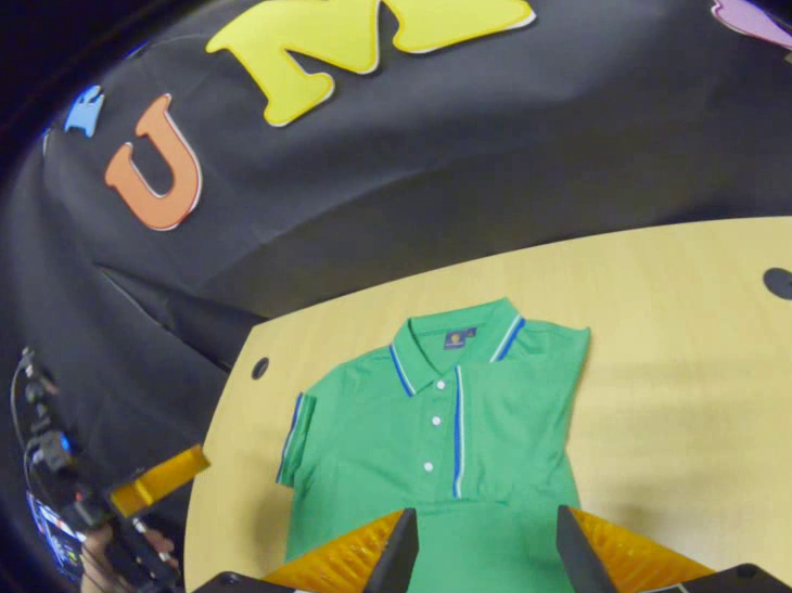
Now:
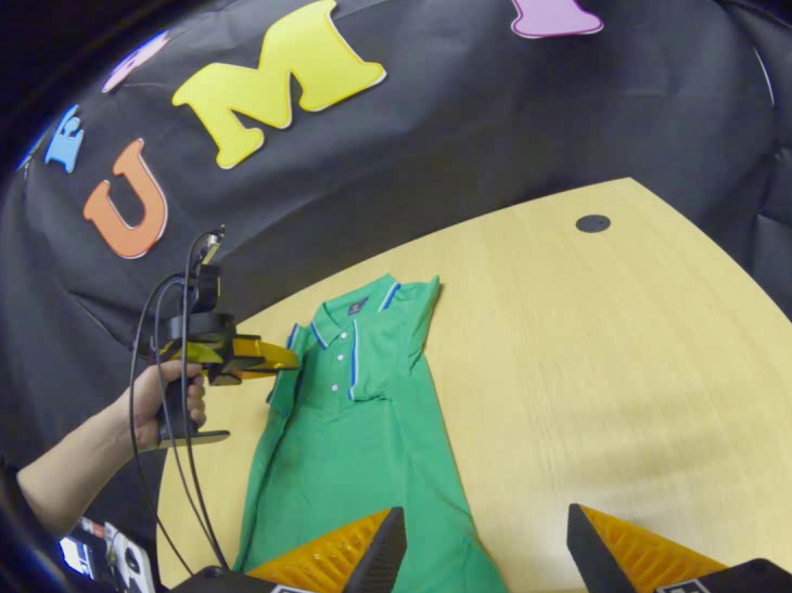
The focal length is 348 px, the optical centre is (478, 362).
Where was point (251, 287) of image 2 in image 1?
[310, 276]
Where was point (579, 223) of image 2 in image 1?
[767, 279]
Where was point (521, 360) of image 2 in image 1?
[702, 495]
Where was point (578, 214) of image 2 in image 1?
[762, 263]
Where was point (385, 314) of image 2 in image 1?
[504, 368]
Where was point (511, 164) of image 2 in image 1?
[686, 172]
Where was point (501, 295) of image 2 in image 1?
[681, 378]
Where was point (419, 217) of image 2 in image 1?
[552, 218]
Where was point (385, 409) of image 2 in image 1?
[506, 525]
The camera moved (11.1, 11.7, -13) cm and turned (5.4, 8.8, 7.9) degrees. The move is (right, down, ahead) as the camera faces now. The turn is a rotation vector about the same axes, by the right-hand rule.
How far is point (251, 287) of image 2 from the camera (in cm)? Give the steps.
Match in image 1: (310, 276)
Lens distortion: too large to triangulate
Estimated depth ≈ 65.7 cm
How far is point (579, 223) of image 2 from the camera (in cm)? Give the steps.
Match in image 1: (767, 279)
Lens distortion: too large to triangulate
Estimated depth ≈ 46.9 cm
